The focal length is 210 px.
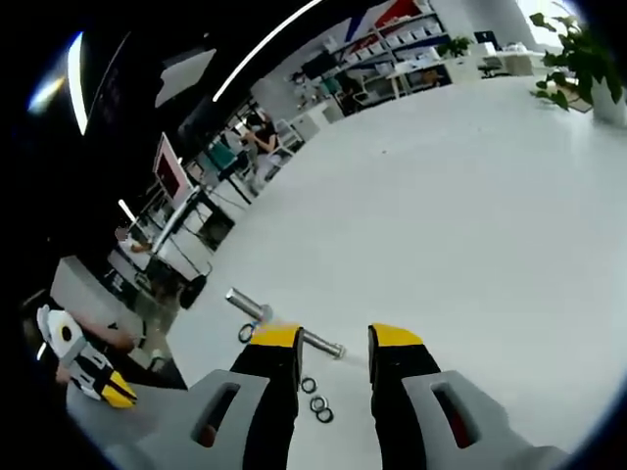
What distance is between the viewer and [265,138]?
2.11 metres

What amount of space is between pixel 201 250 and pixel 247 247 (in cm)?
184.0

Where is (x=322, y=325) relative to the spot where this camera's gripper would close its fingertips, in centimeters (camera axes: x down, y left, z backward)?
(4.5, 1.7, -8.7)

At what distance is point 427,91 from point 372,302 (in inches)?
37.12

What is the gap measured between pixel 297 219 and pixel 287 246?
7.5cm

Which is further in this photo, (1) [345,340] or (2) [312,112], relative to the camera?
(2) [312,112]

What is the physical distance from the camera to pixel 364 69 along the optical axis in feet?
12.26

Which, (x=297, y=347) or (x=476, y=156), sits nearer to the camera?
(x=297, y=347)

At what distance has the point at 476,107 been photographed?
14.47 inches

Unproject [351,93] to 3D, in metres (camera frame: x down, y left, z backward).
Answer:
(-3.059, -0.505, -3.723)

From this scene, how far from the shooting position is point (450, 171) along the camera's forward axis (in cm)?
27.2

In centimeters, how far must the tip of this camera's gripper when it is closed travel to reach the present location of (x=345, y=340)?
7.9

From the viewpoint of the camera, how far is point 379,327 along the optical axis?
0.337ft

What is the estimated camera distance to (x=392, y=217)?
276mm

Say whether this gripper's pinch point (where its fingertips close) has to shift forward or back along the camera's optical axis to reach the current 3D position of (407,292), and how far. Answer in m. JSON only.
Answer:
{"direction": "forward", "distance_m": 0.062}

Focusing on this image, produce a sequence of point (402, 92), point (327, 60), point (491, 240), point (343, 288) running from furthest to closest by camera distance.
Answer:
1. point (402, 92)
2. point (327, 60)
3. point (343, 288)
4. point (491, 240)

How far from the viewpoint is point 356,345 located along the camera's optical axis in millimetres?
179

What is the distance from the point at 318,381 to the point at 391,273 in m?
0.14

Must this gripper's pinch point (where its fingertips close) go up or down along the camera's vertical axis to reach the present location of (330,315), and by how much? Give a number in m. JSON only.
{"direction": "down", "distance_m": 0.035}

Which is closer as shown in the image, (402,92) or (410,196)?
(410,196)

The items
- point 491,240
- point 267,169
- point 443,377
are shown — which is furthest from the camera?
point 267,169

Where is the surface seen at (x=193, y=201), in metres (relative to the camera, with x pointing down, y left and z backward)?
(-0.115, 0.461, -0.599)

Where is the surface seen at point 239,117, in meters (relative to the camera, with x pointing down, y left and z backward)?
(-2.932, 2.216, -4.270)

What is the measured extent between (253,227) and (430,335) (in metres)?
0.50

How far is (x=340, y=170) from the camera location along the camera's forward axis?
1.589 ft

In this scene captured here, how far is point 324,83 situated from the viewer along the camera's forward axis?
3.24m

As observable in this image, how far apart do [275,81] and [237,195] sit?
12.985 ft
